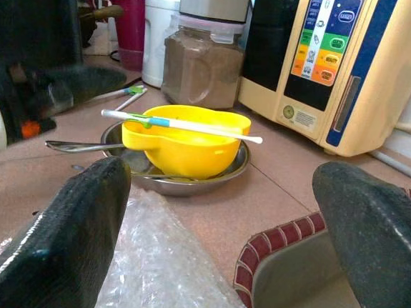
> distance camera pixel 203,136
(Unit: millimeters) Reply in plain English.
Along the camera's viewing axis, pixel 203,136 is 294 mm out.
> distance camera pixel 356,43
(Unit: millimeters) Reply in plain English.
Along the camera's viewing axis, pixel 356,43 is 329 mm out.
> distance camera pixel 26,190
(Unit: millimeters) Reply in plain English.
Along the camera's viewing axis, pixel 26,190 is 254 mm out.
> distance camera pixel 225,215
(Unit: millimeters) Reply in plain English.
Along the camera's viewing axis, pixel 225,215 is 265 mm out.
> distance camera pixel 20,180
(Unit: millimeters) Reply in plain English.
Along the camera's viewing axis, pixel 20,180 is 266 mm out.
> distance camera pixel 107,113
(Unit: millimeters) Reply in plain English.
Along the camera's viewing axis, pixel 107,113 is 261 mm out.
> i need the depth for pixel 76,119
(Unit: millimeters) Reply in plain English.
From the lens, pixel 76,119 is about 406 mm away.
